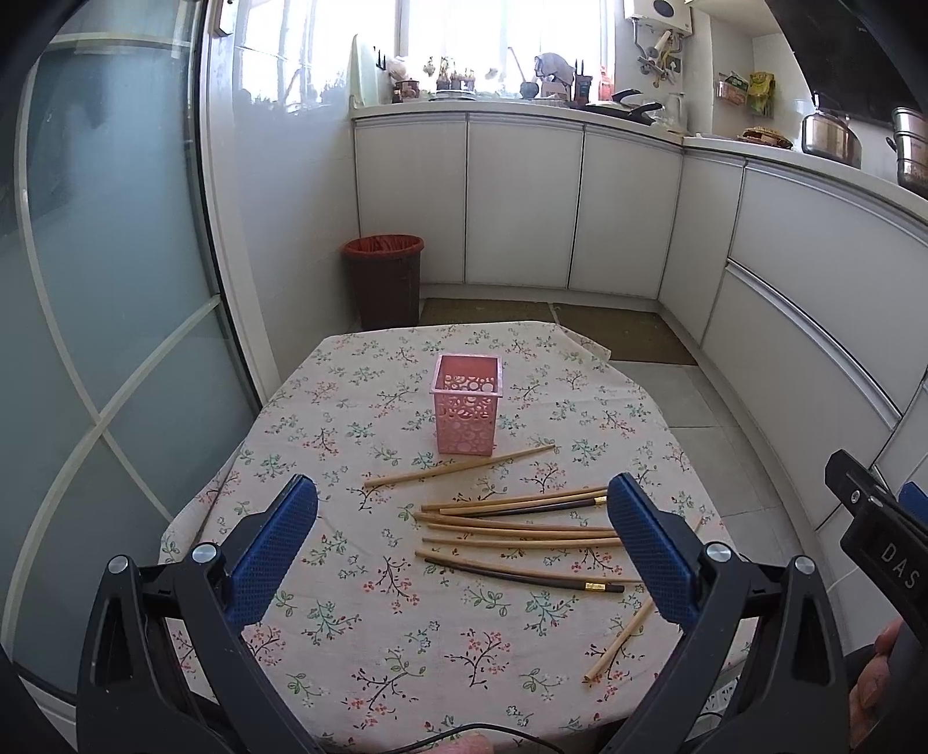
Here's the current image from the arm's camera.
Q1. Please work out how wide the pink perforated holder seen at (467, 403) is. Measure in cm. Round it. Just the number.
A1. 7

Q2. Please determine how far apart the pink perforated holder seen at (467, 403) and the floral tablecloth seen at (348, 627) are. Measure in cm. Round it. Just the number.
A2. 26

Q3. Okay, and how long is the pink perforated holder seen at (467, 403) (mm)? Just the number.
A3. 123

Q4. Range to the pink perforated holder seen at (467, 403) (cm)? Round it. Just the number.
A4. 39

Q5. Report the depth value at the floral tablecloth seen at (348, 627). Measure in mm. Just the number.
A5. 255

